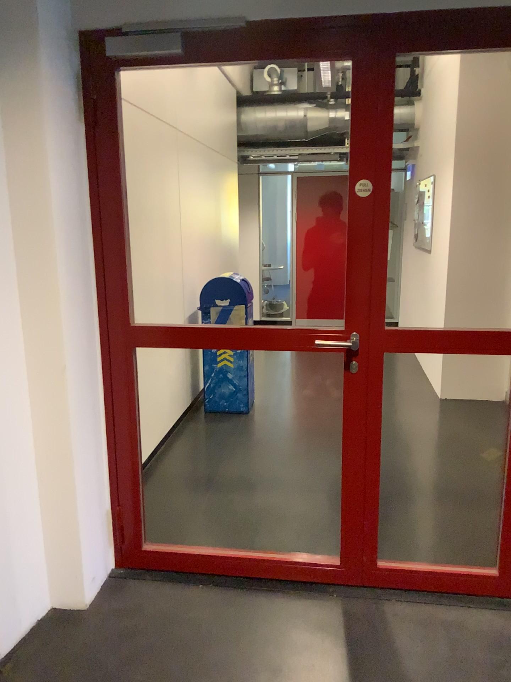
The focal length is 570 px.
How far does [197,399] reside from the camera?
4.70 m

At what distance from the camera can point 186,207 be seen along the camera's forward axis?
14.0 feet

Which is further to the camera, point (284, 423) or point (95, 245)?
point (284, 423)

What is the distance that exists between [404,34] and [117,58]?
101cm

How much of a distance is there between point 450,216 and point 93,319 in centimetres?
336

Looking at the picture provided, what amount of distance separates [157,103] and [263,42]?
1.80m

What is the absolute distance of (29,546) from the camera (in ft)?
6.91

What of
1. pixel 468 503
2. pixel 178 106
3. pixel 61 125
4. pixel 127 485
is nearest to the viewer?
pixel 61 125

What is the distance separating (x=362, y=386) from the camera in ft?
7.17

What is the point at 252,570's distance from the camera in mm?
2408

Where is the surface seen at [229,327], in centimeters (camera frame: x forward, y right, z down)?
(228, -11, -5)

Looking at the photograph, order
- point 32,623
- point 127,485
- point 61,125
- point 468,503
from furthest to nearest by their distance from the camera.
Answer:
point 468,503 > point 127,485 > point 32,623 > point 61,125

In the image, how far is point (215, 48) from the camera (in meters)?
2.00

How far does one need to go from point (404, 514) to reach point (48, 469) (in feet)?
5.86

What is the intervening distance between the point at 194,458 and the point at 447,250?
2679 mm

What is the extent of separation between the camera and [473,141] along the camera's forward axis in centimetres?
442

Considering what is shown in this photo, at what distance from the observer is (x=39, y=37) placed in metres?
1.83

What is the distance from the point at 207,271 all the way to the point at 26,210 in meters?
3.05

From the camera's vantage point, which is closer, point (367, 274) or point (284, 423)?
point (367, 274)

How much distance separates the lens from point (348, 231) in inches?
83.1

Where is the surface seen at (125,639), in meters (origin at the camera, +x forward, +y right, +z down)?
(2.07, -0.48, 1.10)

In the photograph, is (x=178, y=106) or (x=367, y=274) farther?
(x=178, y=106)

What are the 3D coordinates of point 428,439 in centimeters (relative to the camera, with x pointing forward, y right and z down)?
(394, 120, 70)
